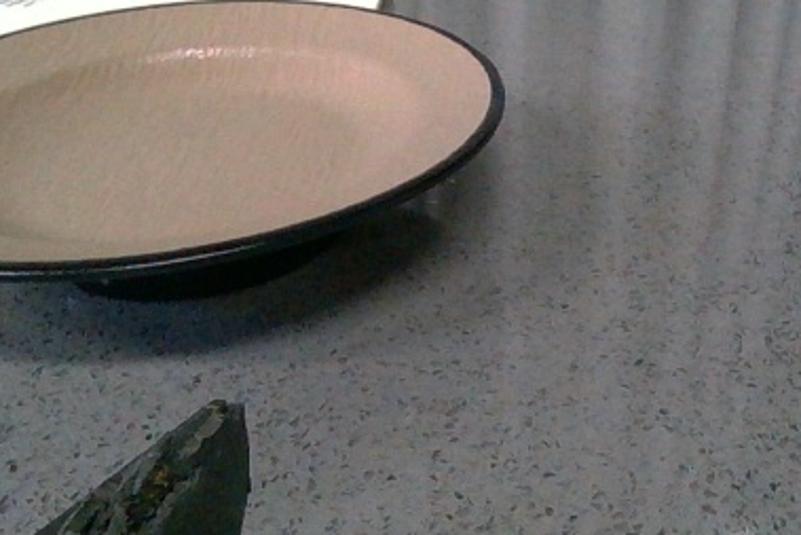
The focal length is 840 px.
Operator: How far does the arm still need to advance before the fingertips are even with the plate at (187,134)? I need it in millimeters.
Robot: around 234 mm
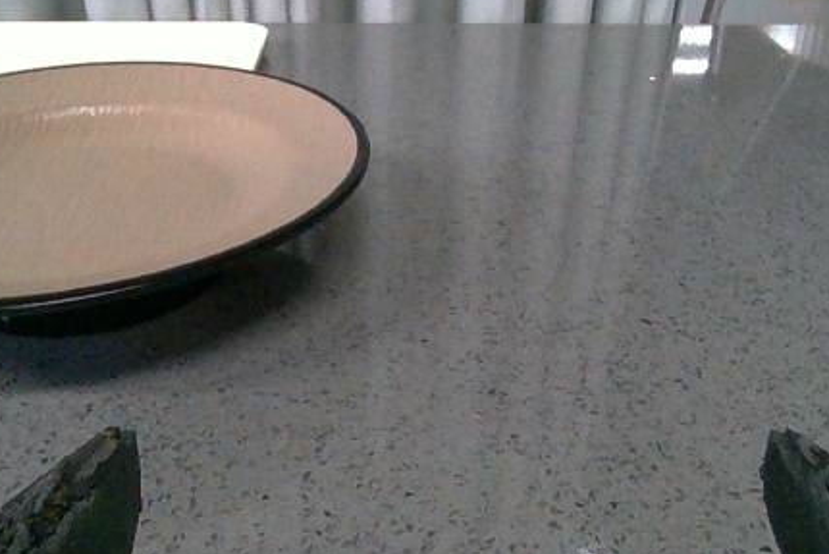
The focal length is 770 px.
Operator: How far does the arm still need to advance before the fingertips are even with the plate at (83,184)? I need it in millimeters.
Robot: around 234 mm
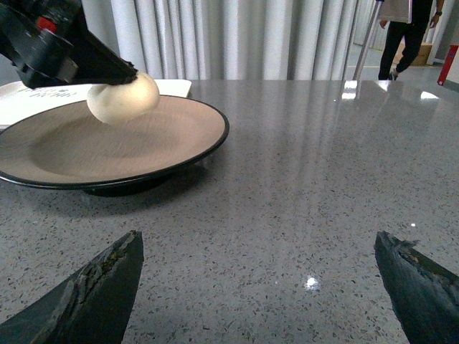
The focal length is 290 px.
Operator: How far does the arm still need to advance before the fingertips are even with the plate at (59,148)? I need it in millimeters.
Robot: around 196 mm
